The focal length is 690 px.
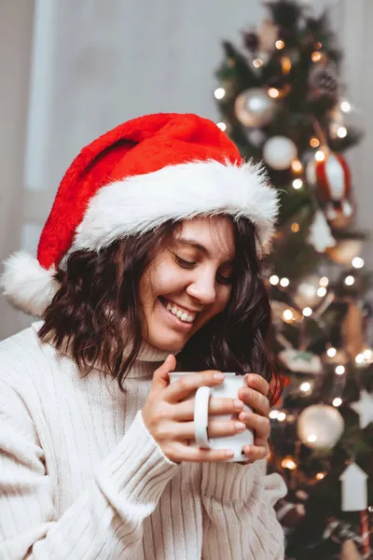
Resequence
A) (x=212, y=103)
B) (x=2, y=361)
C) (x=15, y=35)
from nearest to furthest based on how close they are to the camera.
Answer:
1. (x=2, y=361)
2. (x=15, y=35)
3. (x=212, y=103)

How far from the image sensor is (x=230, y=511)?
41.1 inches

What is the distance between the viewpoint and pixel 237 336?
118 cm

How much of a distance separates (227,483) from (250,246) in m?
0.36

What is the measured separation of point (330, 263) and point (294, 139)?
42cm

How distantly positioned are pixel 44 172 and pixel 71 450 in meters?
1.31

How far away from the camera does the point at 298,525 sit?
86.4 inches

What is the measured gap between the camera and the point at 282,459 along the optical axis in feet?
7.26

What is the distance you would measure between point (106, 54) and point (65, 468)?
67.3 inches

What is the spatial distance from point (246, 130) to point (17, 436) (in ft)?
5.14

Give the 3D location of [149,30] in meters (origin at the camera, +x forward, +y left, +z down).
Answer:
(2.45, 0.13, -0.88)

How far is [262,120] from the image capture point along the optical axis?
2.20 metres

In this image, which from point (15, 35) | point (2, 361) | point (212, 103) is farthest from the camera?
point (212, 103)

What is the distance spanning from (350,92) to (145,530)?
204cm

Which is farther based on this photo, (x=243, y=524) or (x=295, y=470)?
(x=295, y=470)

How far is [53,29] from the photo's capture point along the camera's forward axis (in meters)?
2.26

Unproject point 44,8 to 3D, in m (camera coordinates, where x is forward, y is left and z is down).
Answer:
(2.22, 0.46, -0.87)

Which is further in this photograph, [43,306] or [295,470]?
[295,470]

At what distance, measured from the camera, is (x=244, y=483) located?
40.6 inches

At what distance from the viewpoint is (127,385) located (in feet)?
3.68

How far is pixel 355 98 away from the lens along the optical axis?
8.63 feet

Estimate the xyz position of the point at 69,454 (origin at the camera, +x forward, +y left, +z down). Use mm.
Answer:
(1025, 173, 258)

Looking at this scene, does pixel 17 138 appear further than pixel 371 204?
No
